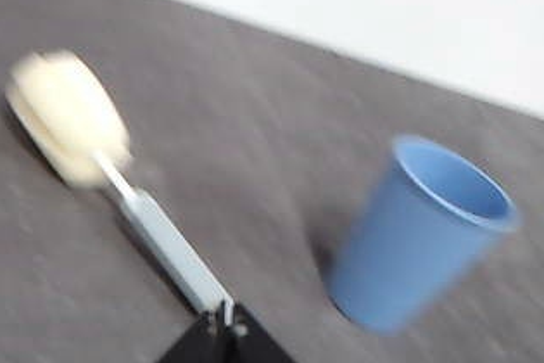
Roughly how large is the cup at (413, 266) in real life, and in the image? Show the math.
Actual size ≈ 12.1 cm
Endpoints: (381, 331), (466, 161)
Apparent size = √((466 - 381)² + (331 - 161)²) = 190 px
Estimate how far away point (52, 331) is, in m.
0.378
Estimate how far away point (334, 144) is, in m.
0.702
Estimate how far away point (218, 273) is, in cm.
47.5
